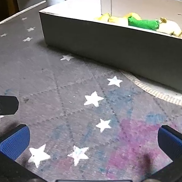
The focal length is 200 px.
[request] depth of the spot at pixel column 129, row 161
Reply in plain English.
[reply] Close to 0.179m.
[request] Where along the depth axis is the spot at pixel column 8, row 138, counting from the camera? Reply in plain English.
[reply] Somewhere near 0.097m.
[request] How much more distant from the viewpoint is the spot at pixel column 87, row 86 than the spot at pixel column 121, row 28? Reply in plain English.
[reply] By about 0.038m.
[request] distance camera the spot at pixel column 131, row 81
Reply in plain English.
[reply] 0.271m from the camera.
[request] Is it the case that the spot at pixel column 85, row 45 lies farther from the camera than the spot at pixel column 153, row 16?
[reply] No.
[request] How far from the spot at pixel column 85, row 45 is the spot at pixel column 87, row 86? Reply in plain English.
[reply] About 0.071m apart.
